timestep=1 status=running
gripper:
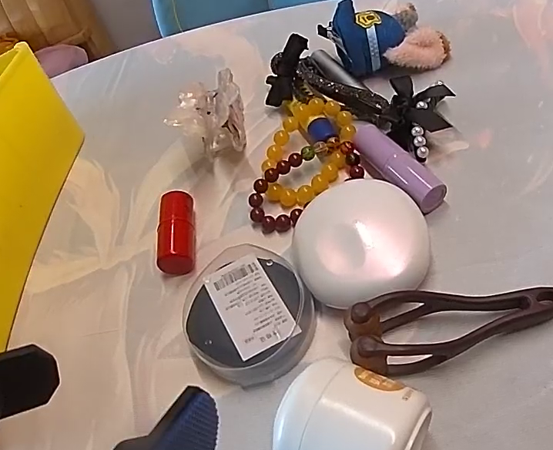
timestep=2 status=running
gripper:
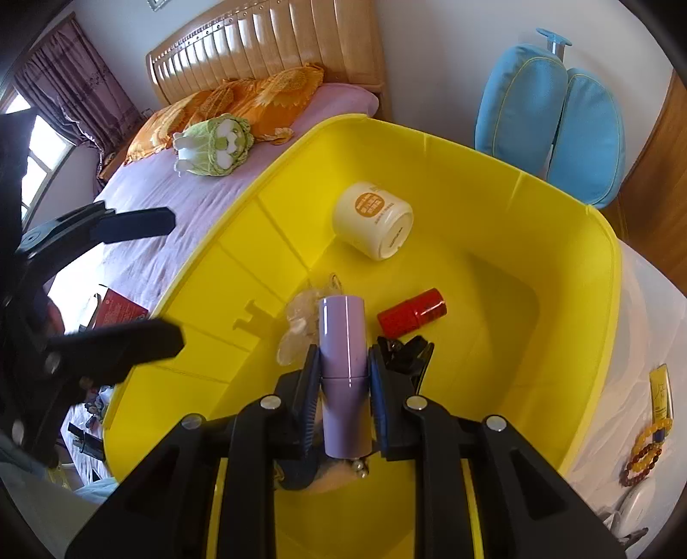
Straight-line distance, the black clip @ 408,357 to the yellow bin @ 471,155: 14.5 centimetres.
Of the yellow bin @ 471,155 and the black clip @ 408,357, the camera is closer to the yellow bin.
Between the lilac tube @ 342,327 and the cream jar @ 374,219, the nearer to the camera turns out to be the lilac tube.
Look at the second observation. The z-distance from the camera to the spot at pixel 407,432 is 7.0 centimetres.
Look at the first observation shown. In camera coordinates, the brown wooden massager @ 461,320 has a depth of 23.5 centimetres.
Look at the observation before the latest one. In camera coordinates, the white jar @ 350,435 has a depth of 17.0 centimetres.
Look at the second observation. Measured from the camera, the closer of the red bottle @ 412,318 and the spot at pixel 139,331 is the spot at pixel 139,331.
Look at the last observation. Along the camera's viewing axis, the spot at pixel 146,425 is 14.6 centimetres out.
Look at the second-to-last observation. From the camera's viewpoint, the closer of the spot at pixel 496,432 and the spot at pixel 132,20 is the spot at pixel 496,432.
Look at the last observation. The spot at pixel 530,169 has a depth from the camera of 52.5 centimetres.
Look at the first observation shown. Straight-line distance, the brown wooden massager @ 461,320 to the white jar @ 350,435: 10.3 centimetres.
